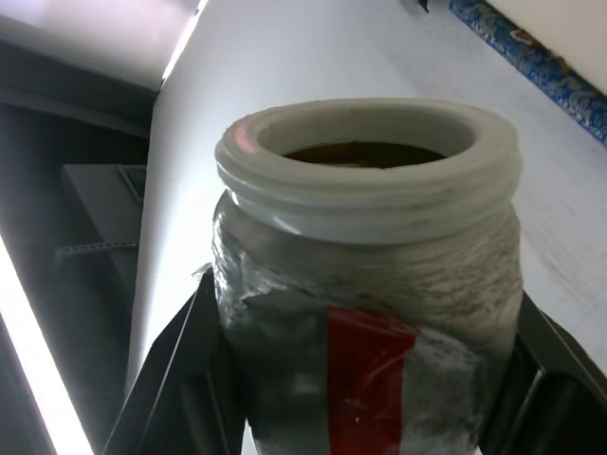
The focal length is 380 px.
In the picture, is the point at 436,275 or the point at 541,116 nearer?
the point at 436,275

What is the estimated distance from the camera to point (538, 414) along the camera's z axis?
0.199 ft

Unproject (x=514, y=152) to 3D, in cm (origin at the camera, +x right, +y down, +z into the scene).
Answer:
(3.1, -1.1, 5.5)

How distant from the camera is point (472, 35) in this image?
63.9cm

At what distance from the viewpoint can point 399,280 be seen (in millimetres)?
55

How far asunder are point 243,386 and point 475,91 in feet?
2.262

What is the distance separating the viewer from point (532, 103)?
54.7cm

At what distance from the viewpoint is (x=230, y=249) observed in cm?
6.2

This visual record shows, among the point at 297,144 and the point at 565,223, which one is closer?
the point at 297,144

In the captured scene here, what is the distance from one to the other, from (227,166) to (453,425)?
2.27 inches

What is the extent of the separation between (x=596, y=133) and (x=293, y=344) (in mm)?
575

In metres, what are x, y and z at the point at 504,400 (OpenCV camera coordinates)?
(0.035, 0.030, 0.064)

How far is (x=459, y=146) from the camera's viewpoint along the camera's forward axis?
6.2 centimetres

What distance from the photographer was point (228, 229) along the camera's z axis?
62 millimetres

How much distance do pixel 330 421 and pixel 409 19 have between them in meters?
0.866

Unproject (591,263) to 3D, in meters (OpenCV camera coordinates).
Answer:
(0.392, 0.047, 0.500)

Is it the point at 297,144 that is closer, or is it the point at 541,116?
the point at 297,144

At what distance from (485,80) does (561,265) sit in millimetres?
319

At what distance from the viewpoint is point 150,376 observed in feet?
0.197

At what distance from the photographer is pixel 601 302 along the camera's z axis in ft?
1.589

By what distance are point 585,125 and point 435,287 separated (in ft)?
1.856
